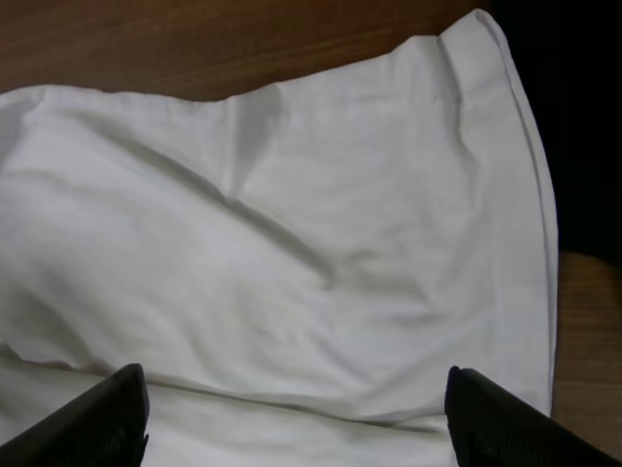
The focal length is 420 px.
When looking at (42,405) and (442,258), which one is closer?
(442,258)

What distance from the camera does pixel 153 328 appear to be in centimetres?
28.8

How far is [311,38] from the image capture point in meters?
0.252

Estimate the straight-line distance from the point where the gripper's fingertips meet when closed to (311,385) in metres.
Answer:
0.175

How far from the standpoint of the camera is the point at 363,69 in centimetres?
24.4

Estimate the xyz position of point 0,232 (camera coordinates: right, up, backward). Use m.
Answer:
(-0.242, 0.001, -0.321)

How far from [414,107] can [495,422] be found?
196 millimetres

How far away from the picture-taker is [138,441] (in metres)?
0.089

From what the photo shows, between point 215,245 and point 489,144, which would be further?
point 215,245

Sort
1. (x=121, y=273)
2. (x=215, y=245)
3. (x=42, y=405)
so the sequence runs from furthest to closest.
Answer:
(x=42, y=405) → (x=121, y=273) → (x=215, y=245)

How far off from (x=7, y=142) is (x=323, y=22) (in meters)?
0.256

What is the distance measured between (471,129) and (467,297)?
9.3cm

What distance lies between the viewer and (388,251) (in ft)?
0.803

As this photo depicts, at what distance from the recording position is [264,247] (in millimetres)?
264

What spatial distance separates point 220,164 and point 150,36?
10.2 cm

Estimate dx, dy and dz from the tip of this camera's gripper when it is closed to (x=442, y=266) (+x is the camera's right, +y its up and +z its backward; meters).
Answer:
(0.075, 0.016, -0.142)

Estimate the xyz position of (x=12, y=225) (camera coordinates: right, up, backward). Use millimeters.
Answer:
(-230, 7, -318)

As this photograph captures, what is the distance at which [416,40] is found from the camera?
235 mm

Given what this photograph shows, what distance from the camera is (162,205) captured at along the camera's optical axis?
283 mm

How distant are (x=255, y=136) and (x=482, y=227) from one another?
0.145m

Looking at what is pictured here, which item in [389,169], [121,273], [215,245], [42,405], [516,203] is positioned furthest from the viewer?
[42,405]

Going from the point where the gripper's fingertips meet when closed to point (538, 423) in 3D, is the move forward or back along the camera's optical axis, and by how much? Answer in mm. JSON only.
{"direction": "back", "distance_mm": 28}

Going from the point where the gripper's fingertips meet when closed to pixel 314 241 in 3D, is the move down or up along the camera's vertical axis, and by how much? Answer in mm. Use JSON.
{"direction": "up", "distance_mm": 30}

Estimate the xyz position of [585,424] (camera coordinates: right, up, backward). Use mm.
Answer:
(144, -101, -221)

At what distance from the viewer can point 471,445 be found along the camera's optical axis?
85 millimetres

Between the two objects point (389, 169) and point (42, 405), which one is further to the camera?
point (42, 405)

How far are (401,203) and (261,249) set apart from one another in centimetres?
9.1
